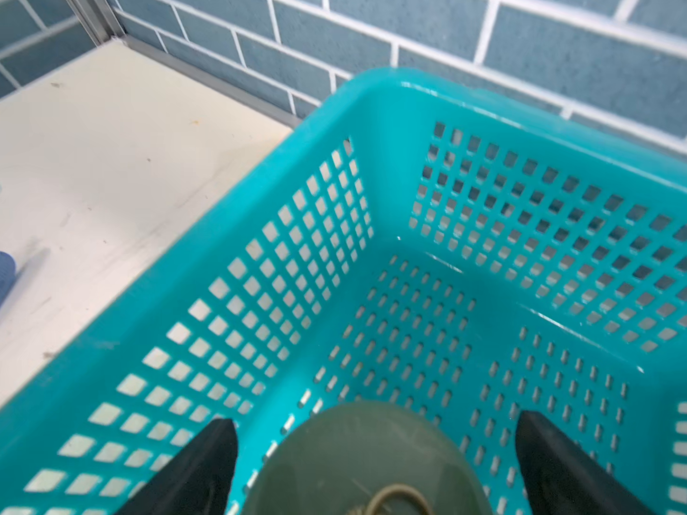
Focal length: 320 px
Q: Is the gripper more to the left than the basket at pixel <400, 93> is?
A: yep
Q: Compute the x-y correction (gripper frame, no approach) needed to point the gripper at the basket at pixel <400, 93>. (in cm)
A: right: 1.8 centimetres, up: 7.8 centimetres
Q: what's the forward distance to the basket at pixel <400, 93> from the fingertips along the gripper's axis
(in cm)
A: 13.3 centimetres
